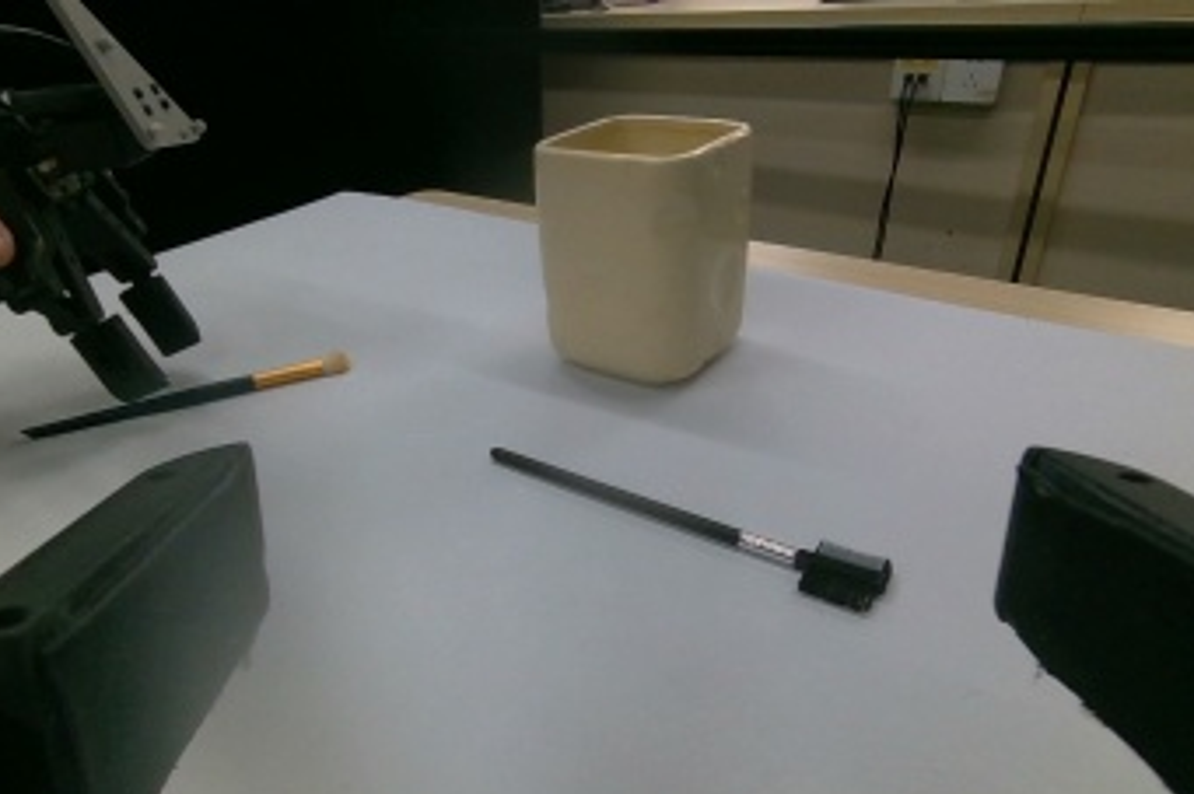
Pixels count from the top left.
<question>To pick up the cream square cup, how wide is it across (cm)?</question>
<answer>9.6</answer>
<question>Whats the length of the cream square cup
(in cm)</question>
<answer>13.7</answer>
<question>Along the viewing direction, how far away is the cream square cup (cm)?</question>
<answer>31.1</answer>
